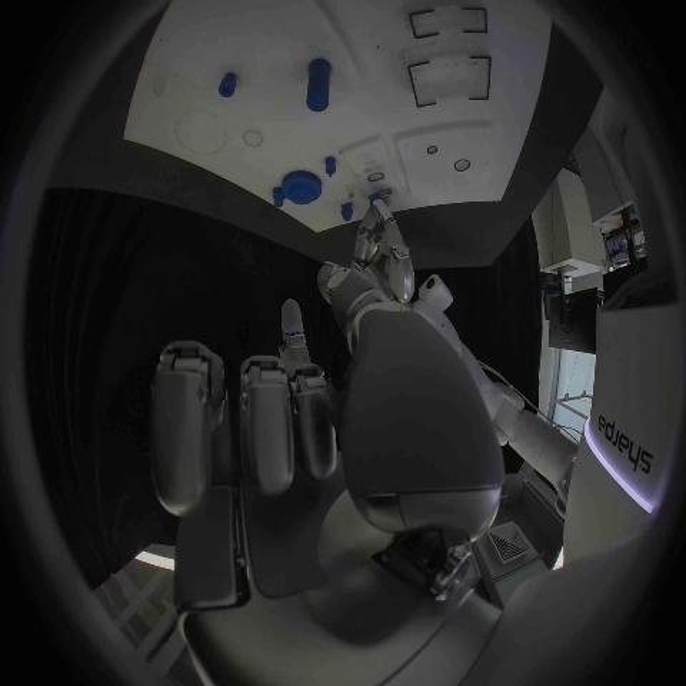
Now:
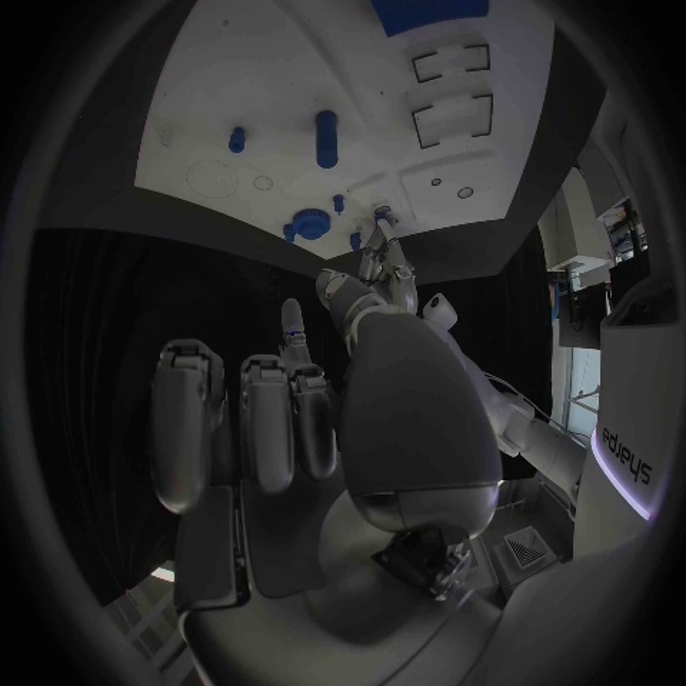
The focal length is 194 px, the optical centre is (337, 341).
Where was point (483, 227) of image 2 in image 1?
[479, 210]
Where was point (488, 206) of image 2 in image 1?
[484, 185]
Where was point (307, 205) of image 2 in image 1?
[298, 166]
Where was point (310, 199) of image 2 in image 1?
[301, 159]
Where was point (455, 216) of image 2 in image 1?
[451, 192]
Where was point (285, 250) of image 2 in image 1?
[274, 220]
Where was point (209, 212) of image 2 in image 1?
[197, 170]
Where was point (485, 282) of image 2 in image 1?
[478, 276]
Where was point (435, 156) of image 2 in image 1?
[431, 121]
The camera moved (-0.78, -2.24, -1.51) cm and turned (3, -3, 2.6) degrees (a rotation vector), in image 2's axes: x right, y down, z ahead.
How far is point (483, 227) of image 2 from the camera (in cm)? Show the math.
Match in image 1: (479, 210)
Lens distortion: too large to triangulate
Estimated depth ≈ 29.3 cm
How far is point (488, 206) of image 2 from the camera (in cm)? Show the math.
Match in image 1: (484, 185)
Lens distortion: too large to triangulate
Estimated depth ≈ 22.0 cm
